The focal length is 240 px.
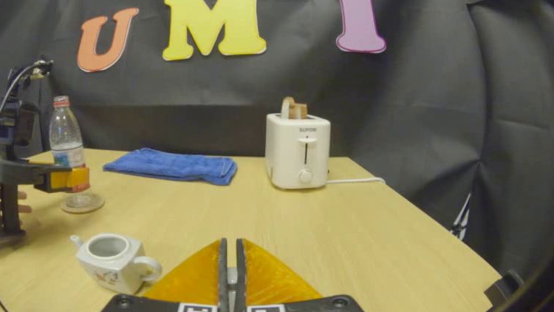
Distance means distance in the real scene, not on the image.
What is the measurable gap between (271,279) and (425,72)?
2.426 ft

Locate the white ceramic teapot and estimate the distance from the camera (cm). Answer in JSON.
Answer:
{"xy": [113, 261], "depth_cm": 15.4}

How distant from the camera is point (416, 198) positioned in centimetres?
66.5

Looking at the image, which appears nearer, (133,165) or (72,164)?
(72,164)

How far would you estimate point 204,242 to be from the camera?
0.299 meters

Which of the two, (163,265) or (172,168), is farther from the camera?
(172,168)

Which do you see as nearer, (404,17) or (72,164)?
(72,164)

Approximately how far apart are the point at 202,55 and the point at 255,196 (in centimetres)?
52.8

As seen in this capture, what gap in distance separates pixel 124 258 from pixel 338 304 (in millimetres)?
187

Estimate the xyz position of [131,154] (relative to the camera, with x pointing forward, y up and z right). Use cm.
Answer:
(63.3, -0.1, -44.7)

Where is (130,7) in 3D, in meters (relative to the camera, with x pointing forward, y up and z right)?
(0.625, 0.667, -0.555)

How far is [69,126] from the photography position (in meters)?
0.286

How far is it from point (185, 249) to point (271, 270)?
217 mm

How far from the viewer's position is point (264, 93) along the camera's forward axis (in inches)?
26.73

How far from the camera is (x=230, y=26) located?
0.631 meters

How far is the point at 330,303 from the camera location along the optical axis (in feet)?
0.242

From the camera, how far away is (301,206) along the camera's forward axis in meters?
0.437

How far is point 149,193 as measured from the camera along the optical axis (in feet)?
1.439
